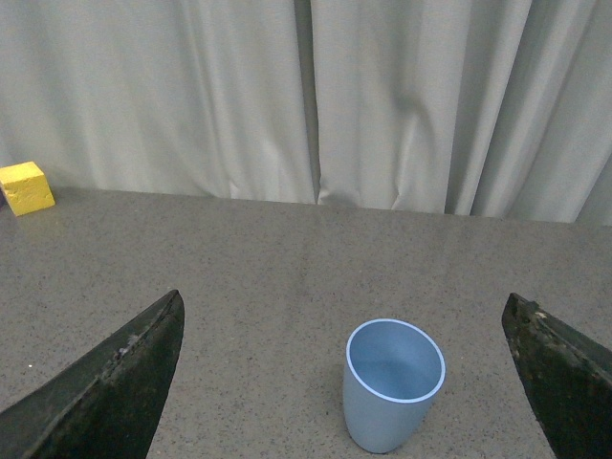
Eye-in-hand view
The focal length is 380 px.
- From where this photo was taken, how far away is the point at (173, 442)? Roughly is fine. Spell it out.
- Thirteen inches
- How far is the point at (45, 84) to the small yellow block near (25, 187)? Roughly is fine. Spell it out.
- Seven inches
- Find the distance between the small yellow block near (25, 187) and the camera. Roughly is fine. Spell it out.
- Twenty-four inches
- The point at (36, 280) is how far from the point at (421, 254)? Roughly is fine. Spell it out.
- Twenty-one inches
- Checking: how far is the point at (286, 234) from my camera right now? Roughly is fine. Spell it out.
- Twenty-five inches
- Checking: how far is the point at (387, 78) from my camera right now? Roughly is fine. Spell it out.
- Twenty-three inches
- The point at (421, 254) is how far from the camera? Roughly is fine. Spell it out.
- Twenty-four inches
